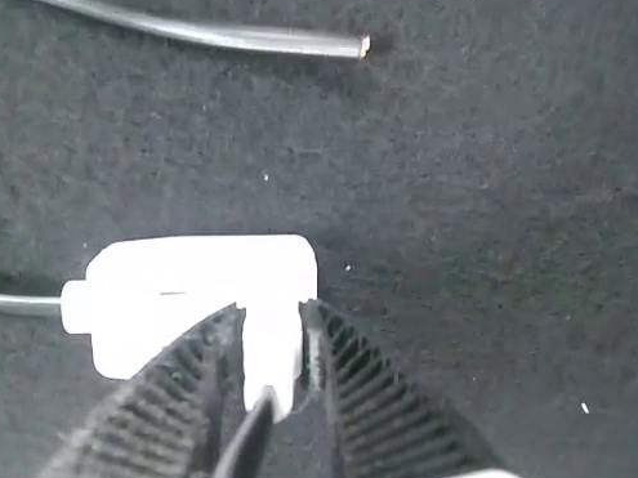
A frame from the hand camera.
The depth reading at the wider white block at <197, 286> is 129 millimetres.
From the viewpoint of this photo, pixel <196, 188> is 134 millimetres away.
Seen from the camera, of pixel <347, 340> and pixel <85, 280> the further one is pixel <85, 280>.
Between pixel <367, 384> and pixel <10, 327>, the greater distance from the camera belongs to pixel <10, 327>.
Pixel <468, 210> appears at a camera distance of 138 millimetres.
